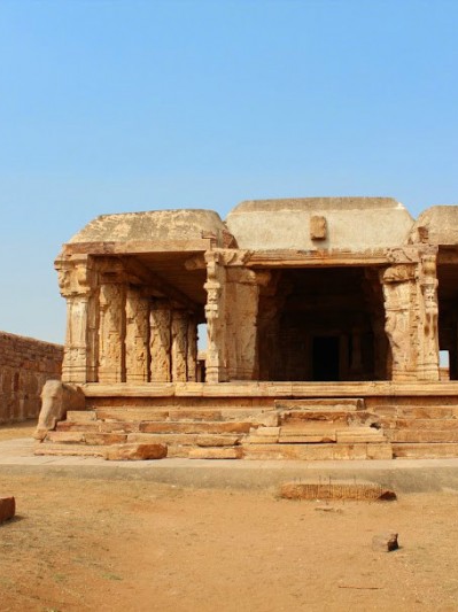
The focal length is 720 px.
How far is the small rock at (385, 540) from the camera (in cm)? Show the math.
Endpoints: (372, 542), (399, 542)
Real size ≈ 20.6 cm
Size in the image = 399 - 372 = 27 px
Distance = focal length · real size / size in the image = 720 · 20.6 / 27 = 549.3 cm
